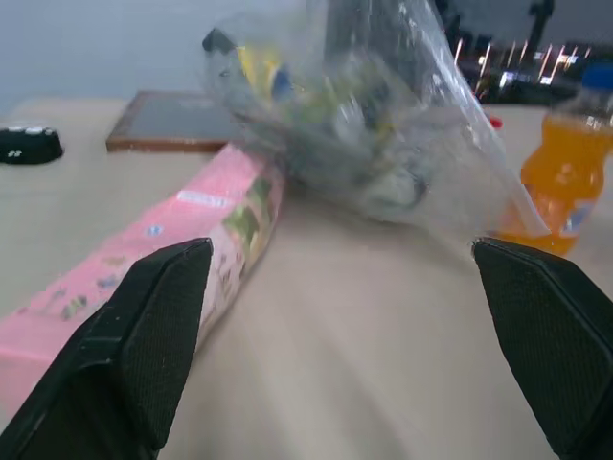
Less than 20 cm from the camera: is that where the spot at pixel (157, 285) is?

Yes

what's the real distance the spot at pixel (238, 195) to the spot at pixel (259, 257)

4.8 cm

I'd like the distance from the camera to the spot at pixel (580, 360).

6.3 cm

camera to the spot at pixel (209, 181) distance pls

27.0 cm

Looking at this photo, what's the depth of the spot at pixel (238, 195)?

25.8 cm

